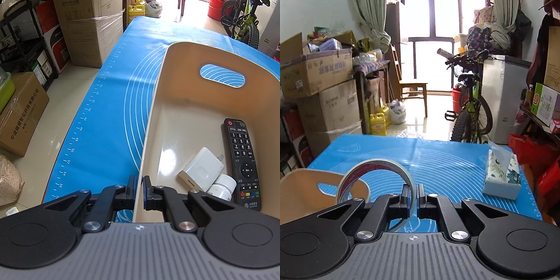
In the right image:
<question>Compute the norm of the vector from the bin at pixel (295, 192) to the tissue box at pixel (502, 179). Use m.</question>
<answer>About 0.450 m.</answer>
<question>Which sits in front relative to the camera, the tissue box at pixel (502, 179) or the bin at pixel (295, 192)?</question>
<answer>That would be the bin.</answer>
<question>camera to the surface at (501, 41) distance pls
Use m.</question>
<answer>About 1.335 m from the camera.</answer>
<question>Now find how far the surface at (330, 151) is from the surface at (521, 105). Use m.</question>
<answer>Looks like 1.256 m.</answer>
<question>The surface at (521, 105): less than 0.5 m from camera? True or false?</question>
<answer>False</answer>
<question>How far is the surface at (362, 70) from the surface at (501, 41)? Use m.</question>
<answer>Roughly 1.441 m in a straight line.</answer>
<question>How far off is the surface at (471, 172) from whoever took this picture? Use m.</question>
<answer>Roughly 0.423 m.</answer>
